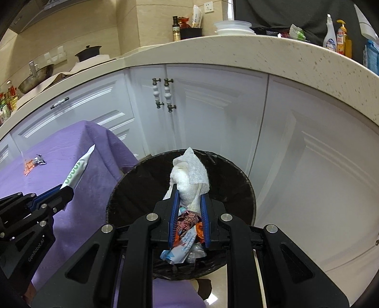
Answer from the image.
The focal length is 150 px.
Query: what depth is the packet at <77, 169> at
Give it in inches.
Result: 5.5
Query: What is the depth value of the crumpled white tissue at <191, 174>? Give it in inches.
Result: 4.4
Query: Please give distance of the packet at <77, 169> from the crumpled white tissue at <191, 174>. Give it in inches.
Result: 5.4
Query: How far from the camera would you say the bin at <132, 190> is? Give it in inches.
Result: 11.9
